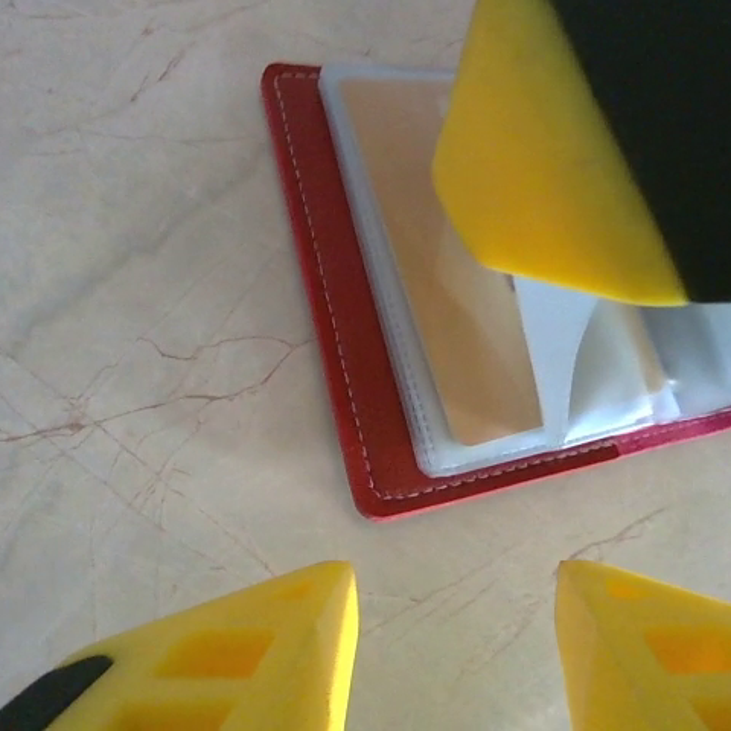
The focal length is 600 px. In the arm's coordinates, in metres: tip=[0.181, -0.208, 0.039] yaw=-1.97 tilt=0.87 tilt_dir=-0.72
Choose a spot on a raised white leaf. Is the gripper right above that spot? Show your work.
Raised white leaf: pixel (612, 343)
Where the gripper would land: (412, 594)
Offset right in the image ≈ 0.042 m
Offset up in the image ≈ 0.052 m
Image right, in the arm's axes = (cos(yaw), sin(yaw)) = (cos(-1.97), sin(-1.97)) = (-0.389, -0.921)
Image up, in the arm's axes = (-sin(yaw), cos(yaw)) = (0.921, -0.389)
Move = offset right · image right + offset up · image up = 0.042 · (-0.389, -0.921) + 0.052 · (0.921, -0.389) = (0.032, -0.059) m
New position = tip + move = (0.181, -0.208) + (0.032, -0.059) = (0.213, -0.267) m
Length of the move = √(0.032² + (-0.059)²) = 0.067 m
Lined up (within 0.02 m)? 0.067 ≥ 0.02, so no
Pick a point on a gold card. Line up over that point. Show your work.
Gold card: pixel (460, 290)
Where the gripper would land: (412, 594)
Offset right in the image ≈ 0.006 m
Offset up in the image ≈ 0.060 m
Image right, in the arm's axes = (cos(yaw), sin(yaw)) = (cos(-1.97), sin(-1.97)) = (-0.389, -0.921)
Image up, in the arm's axes = (-sin(yaw), cos(yaw)) = (0.921, -0.389)
Move = offset right · image right + offset up · image up = 0.006 · (-0.389, -0.921) + 0.060 · (0.921, -0.389) = (0.053, -0.029) m
New position = tip + move = (0.181, -0.208) + (0.053, -0.029) = (0.234, -0.237) m
Length of the move = √(0.053² + (-0.029)²) = 0.060 m
Already lined up (within 0.02 m)? 0.060 ≥ 0.02, so no
